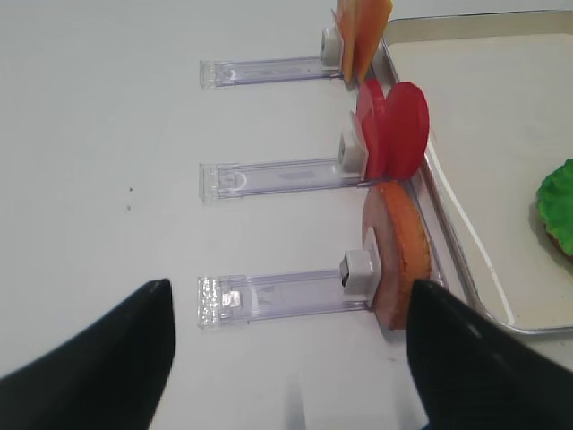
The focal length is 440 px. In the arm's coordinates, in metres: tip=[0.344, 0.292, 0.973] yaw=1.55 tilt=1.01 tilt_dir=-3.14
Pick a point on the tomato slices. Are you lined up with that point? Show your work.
Tomato slices: pixel (394, 131)
Spot straight below the gripper: (302, 425)
Offset right in the image ≈ 0.081 m
Offset up in the image ≈ 0.199 m
Image right, in the arm's axes = (cos(yaw), sin(yaw)) = (cos(1.55), sin(1.55)) = (0.021, 1.000)
Image up, in the arm's axes = (-sin(yaw), cos(yaw)) = (-1.000, 0.021)
Move = offset right · image right + offset up · image up = 0.081 · (0.021, 1.000) + 0.199 · (-1.000, 0.021) = (-0.197, 0.085) m
Target = tip + move = (0.344, 0.292) + (-0.197, 0.085) = (0.147, 0.377) m
Length of the move = √((-0.197)² + 0.085²) = 0.215 m
Lined up (within 0.02 m)? 0.215 ≥ 0.02, so no
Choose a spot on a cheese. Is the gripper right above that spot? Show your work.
Cheese: pixel (363, 31)
Spot straight below the gripper: (302, 425)
Offset right in the image ≈ 0.070 m
Offset up in the image ≈ 0.328 m
Image right, in the arm's axes = (cos(yaw), sin(yaw)) = (cos(1.55), sin(1.55)) = (0.021, 1.000)
Image up, in the arm's axes = (-sin(yaw), cos(yaw)) = (-1.000, 0.021)
Move = offset right · image right + offset up · image up = 0.070 · (0.021, 1.000) + 0.328 · (-1.000, 0.021) = (-0.327, 0.077) m
Target = tip + move = (0.344, 0.292) + (-0.327, 0.077) = (0.017, 0.369) m
Length of the move = √((-0.327)² + 0.077²) = 0.336 m
Lined up (within 0.02 m)? 0.336 ≥ 0.02, so no
